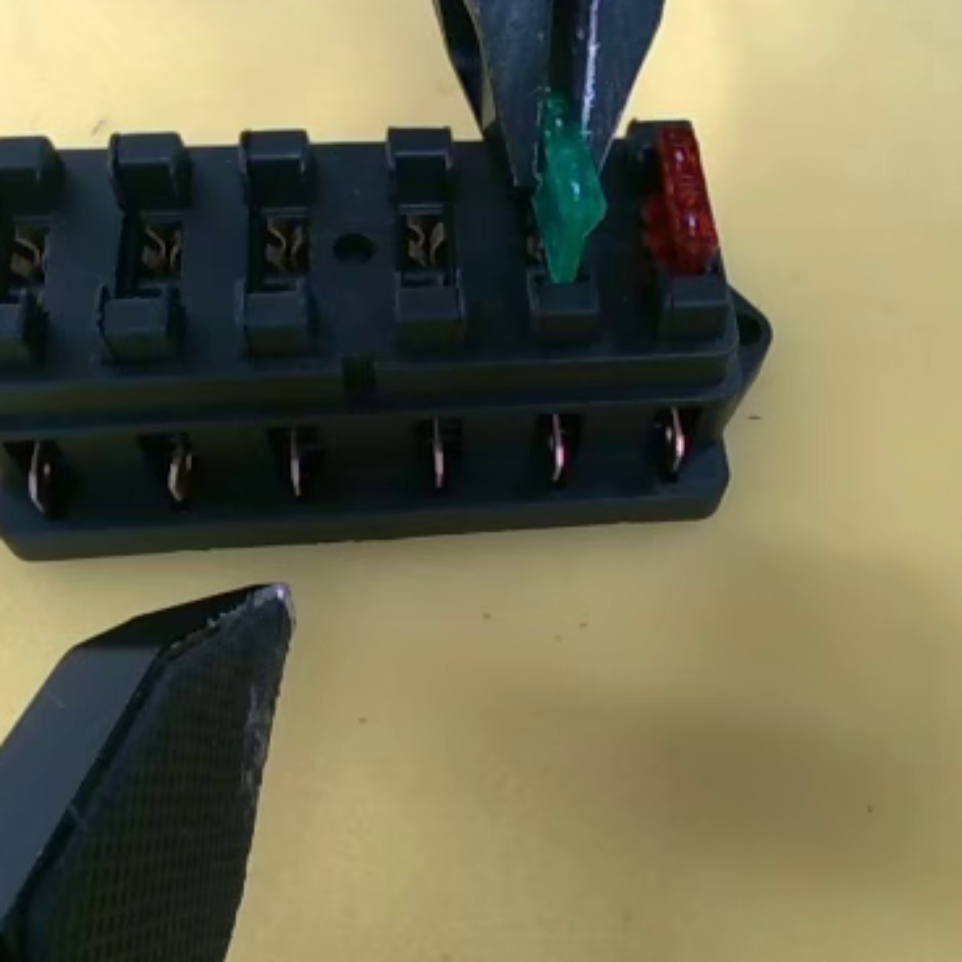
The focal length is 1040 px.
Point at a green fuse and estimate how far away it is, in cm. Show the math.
Location: (567, 200)
Edges: (568, 106), (568, 281)
Size in the image = 281 − 106 = 175 px
Actual size ≈ 1.9 cm
Distance from the camera = focal length × actual size / size in the image = 1040 × 1.9 / 175 = 11.3 cm
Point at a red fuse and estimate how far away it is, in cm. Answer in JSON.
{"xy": [680, 218], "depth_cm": 12.4}
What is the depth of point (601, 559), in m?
0.140
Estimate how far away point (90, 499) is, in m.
0.132
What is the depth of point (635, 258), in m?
0.129
